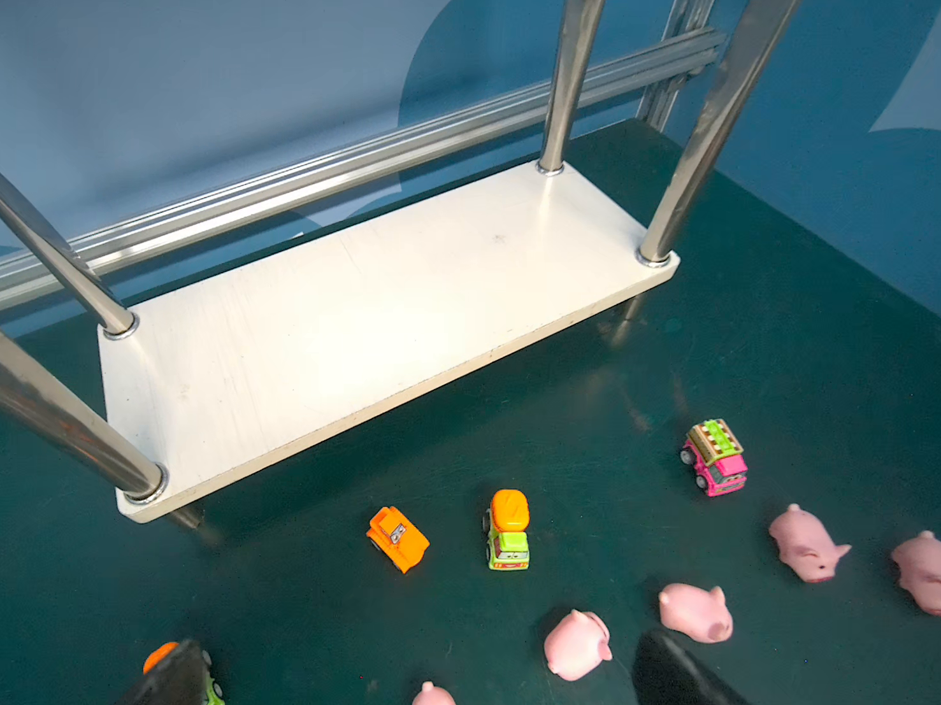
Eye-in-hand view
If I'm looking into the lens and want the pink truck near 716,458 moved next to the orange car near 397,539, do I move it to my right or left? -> right
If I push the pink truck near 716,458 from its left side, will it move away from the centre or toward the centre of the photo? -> away from the centre
